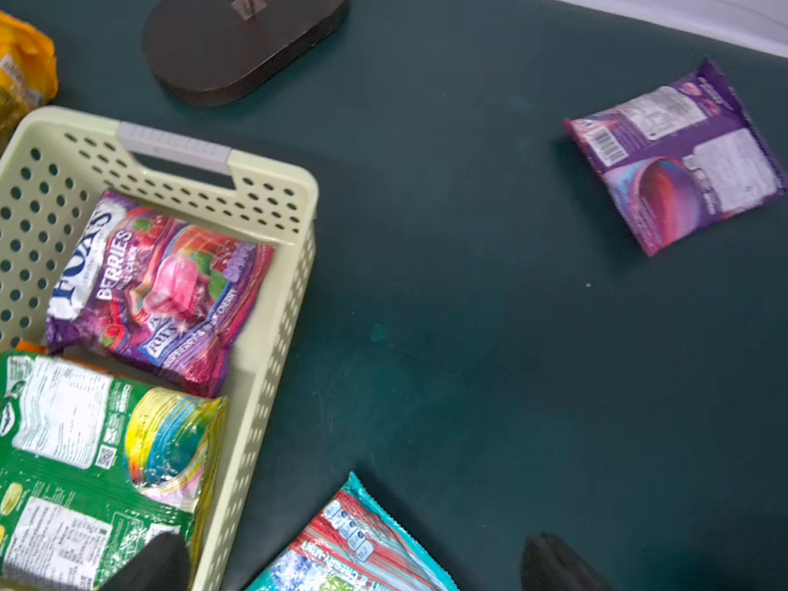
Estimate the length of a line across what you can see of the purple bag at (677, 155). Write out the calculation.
True size: about 13.1 cm
Endpoints: (648, 93), (709, 224)
Apparent size = sqrt((709 - 648)^2 + (224 - 93)^2) = 145 px
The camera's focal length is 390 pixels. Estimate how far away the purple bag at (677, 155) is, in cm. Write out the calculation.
Distance = focal length * true size / apparent size = 390 * 13.1 / 145 = 35.2 cm
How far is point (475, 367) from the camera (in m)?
0.317
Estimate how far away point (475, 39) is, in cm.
40.4
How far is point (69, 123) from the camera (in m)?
0.270
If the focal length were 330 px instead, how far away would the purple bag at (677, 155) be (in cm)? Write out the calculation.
Distance = focal length * true size / apparent size = 330 * 13.1 / 145 = 29.8 cm
